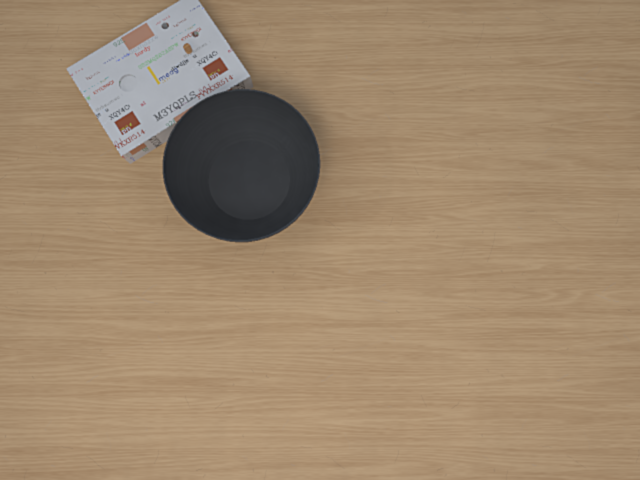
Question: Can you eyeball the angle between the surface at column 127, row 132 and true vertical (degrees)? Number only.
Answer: 90

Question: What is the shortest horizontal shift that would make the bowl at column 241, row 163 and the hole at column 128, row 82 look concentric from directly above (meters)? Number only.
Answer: 0.13

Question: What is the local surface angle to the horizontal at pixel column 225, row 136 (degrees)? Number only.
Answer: 48

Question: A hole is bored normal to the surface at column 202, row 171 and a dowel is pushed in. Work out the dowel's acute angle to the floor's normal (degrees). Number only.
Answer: 47

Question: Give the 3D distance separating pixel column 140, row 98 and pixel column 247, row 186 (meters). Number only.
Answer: 0.12

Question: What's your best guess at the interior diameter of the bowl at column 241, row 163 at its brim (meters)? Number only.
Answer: 0.12

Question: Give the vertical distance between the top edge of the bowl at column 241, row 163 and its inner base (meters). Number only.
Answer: 0.05

